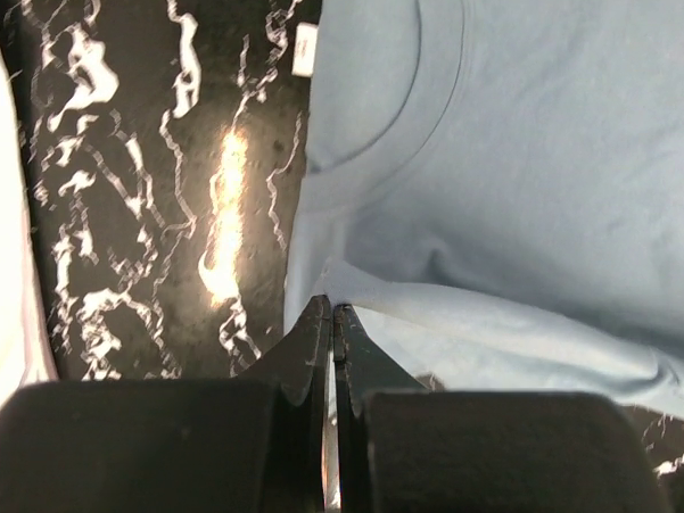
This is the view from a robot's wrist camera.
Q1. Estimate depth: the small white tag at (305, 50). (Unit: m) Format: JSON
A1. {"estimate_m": 0.238}

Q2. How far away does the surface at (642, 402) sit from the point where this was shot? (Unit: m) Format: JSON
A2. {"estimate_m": 0.292}

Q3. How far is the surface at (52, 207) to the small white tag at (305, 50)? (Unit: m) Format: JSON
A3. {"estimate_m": 0.178}

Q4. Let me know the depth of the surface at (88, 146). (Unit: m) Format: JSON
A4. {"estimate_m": 0.254}

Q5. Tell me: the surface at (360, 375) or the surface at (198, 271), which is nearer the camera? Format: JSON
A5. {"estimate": "surface at (360, 375)"}

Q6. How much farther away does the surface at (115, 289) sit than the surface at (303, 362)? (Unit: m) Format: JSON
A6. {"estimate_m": 0.193}

